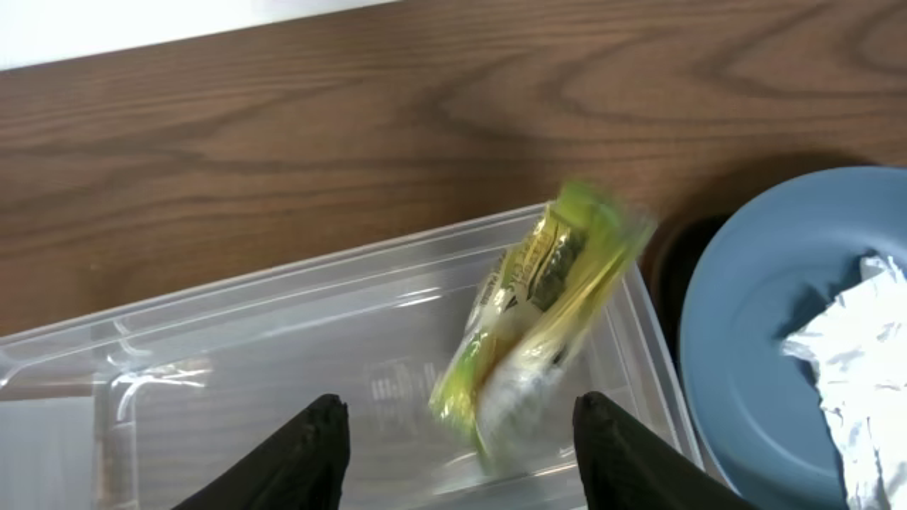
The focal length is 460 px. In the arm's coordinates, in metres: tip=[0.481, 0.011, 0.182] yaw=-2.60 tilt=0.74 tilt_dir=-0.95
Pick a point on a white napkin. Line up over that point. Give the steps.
White napkin: at (852, 342)
Going straight down, the gripper lands at: (477, 399)
Gap right in the picture ≈ 0.203 m
Gap up in the picture ≈ 0.031 m
Picture right, in the arm's axes = (cos(yaw), sin(yaw)) = (cos(-2.60), sin(-2.60)) = (-0.857, -0.516)
Picture up, in the arm's axes = (-sin(yaw), cos(yaw)) = (0.516, -0.857)
Move = gap right × picture right + gap up × picture up = 0.203 × (-0.857, -0.516) + 0.031 × (0.516, -0.857) = (-0.158, -0.131) m
New position = tip + move = (0.481, 0.011) + (-0.158, -0.131) = (0.323, -0.120) m
Distance to move = √((-0.158)² + (-0.131)²) = 0.205 m
Already lined up (within 0.02 m)? 0.205 ≥ 0.02, so no
